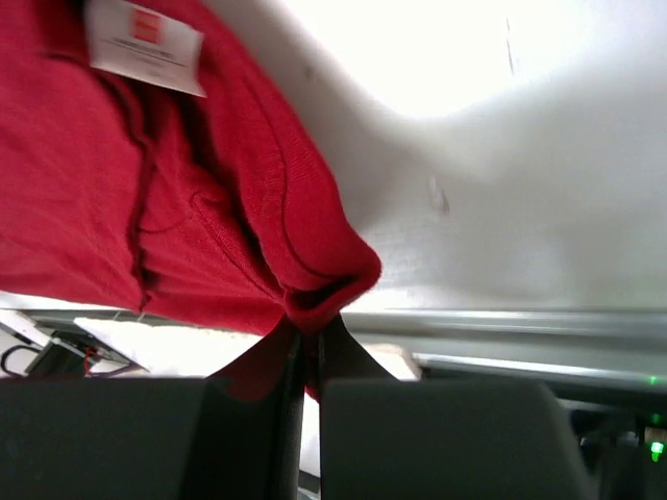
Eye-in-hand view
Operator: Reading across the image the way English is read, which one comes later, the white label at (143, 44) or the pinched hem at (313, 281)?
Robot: the pinched hem
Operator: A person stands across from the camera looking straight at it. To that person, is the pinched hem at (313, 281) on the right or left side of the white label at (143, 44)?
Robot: left
